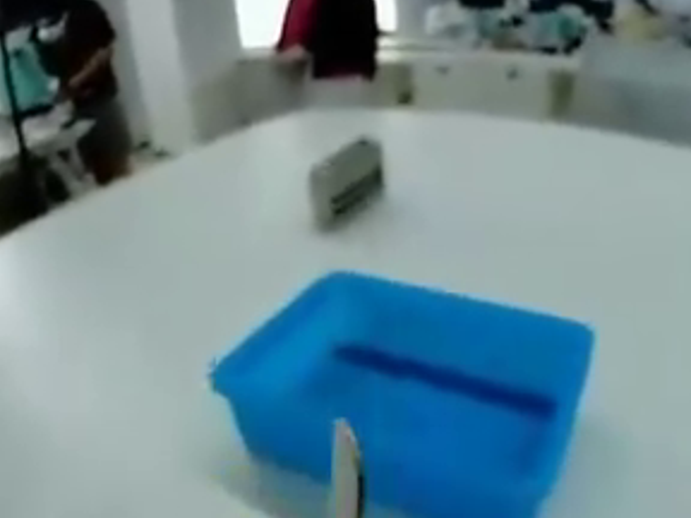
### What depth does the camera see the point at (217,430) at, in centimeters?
Approximately 28.1 cm

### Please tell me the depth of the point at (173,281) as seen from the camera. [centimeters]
Approximately 46.4 cm

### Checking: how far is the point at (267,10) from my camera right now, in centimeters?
Approximately 467.9 cm

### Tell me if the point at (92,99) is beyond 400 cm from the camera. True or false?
False

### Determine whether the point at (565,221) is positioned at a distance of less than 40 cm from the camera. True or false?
False

